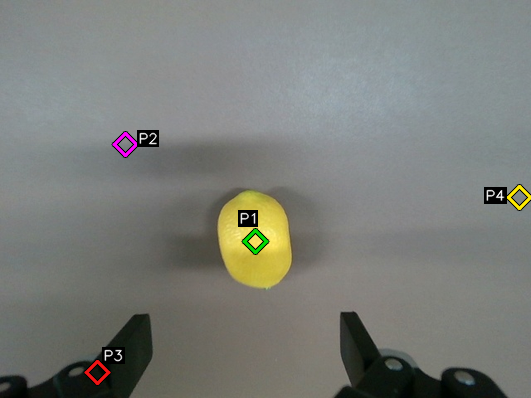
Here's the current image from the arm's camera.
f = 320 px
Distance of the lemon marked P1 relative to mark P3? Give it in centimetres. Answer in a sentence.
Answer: The Euclidean distance from mark P3 to the lemon marked P1 measures 14.5 cm.
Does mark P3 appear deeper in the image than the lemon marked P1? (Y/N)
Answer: N
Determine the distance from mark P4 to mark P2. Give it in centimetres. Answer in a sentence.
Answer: The direct distance between mark P4 and mark P2 works out to 34.4 cm.
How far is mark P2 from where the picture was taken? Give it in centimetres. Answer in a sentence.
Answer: Mark P2 sits 27.9 cm from the camera.
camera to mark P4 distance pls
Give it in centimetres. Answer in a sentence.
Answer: The photo places mark P4 at a depth of 27.5 cm.
